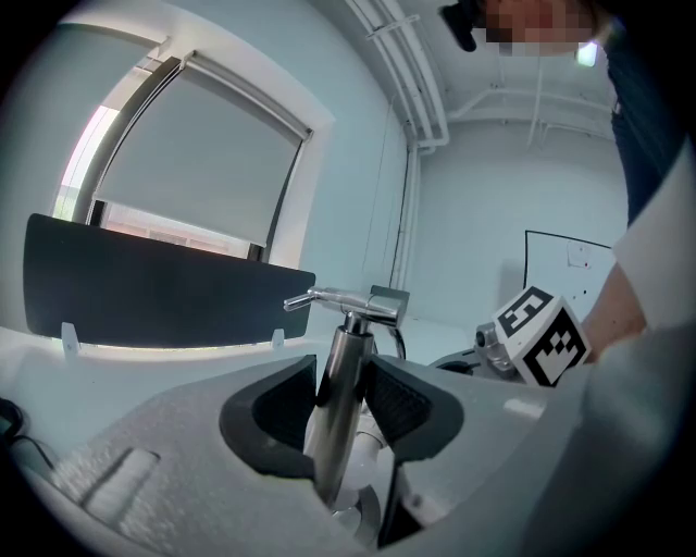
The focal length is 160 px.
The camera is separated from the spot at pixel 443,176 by 161.3 cm.
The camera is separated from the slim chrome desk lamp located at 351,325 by 9.3 cm.
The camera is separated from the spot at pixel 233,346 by 40.5 cm.
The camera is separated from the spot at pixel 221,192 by 50.6 cm.
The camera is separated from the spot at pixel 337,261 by 81.3 cm.
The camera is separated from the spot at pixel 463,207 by 148.5 cm.
